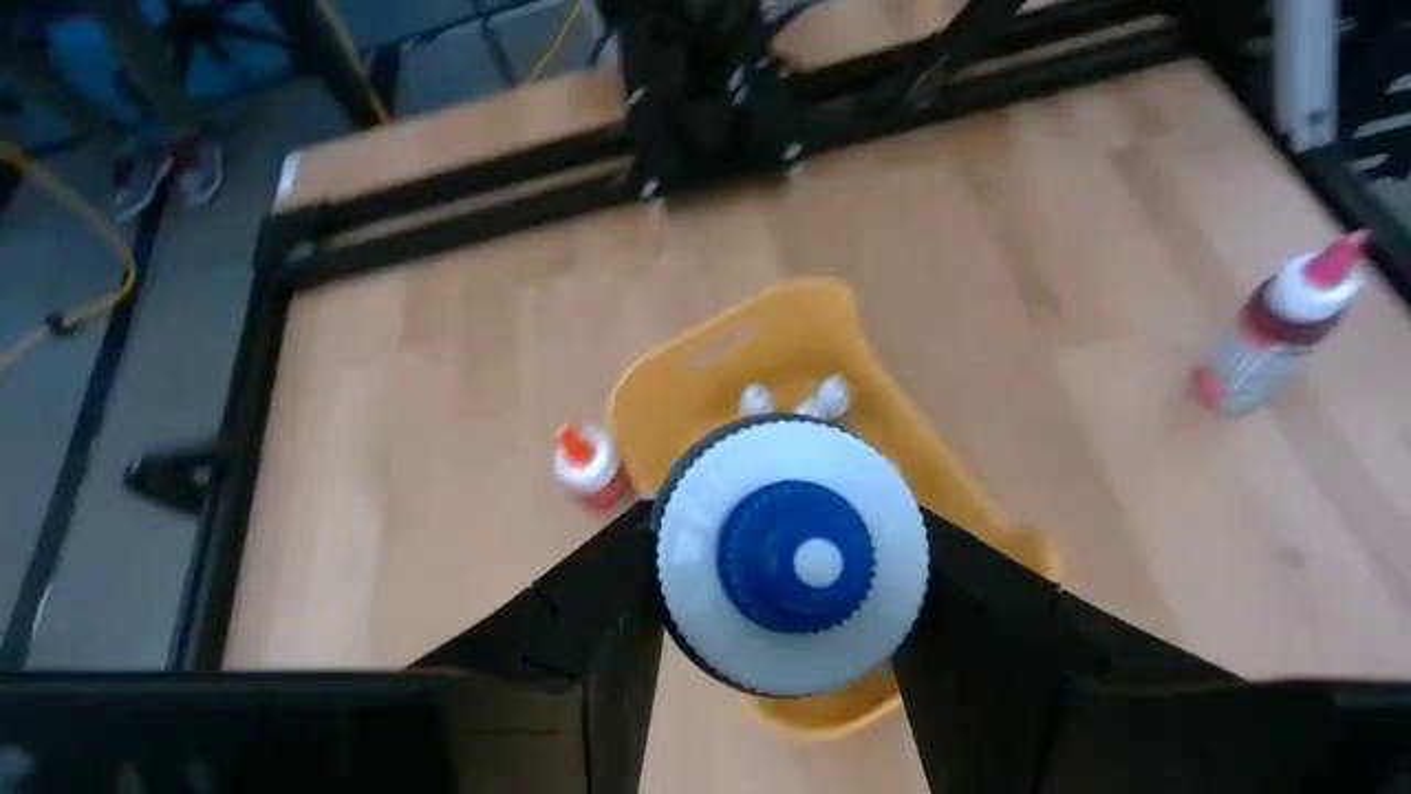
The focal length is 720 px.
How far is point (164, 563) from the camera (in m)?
1.46
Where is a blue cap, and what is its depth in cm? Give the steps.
Position in the image: (796, 561)
Opposite edges: (717, 556), (874, 556)
Size in pixels = 874 − 717 = 157 px
True size ≈ 1.6 cm
Distance = focal length × true size / size in pixels = 720 × 1.6 / 157 = 7.3 cm
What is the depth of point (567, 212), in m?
0.55
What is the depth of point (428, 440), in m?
0.47
